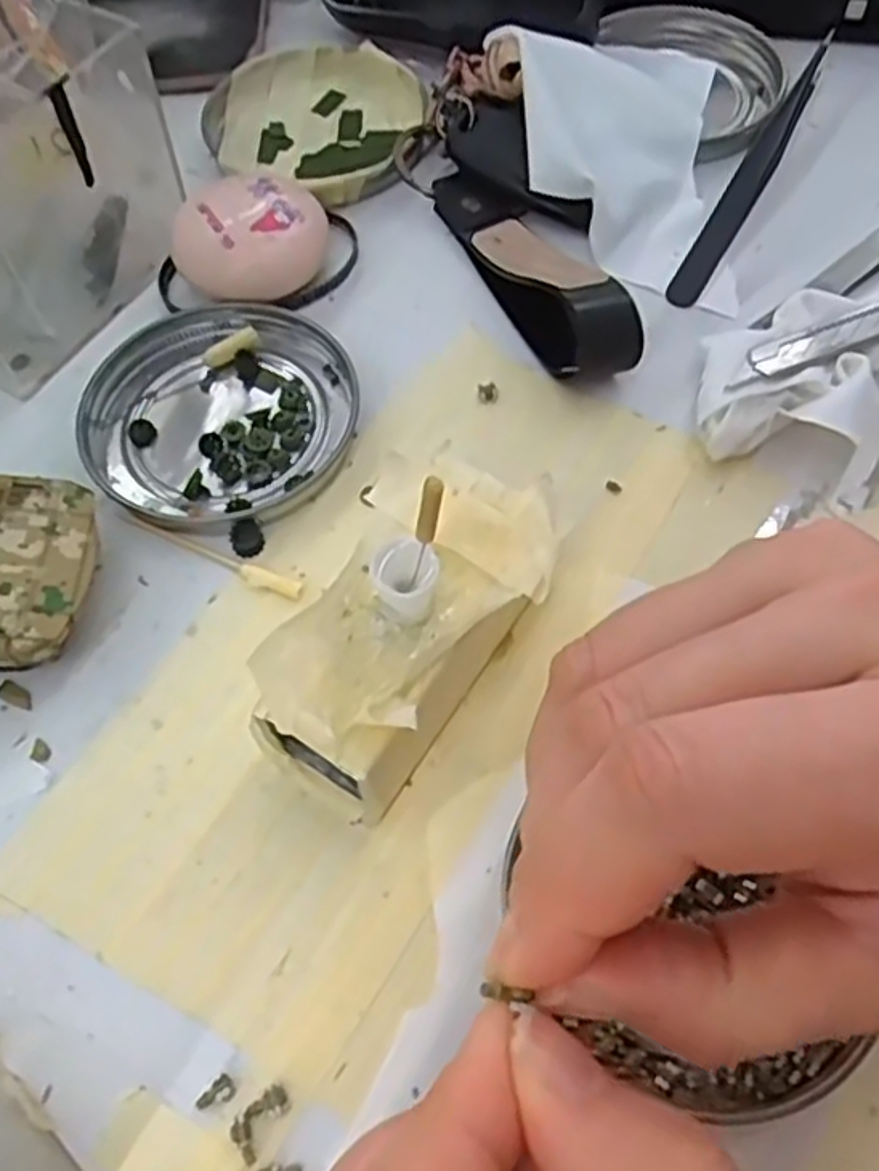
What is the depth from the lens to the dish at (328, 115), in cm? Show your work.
Edges: (201, 116), (426, 116)
True span across the view ~ 8.1 cm
Span in pixels = 426 - 201 = 225 px
Focal length ~ 930 px
Distance from the camera = focal length * true span / span in pixels = 930 * 8.1 / 225 = 33.5 cm
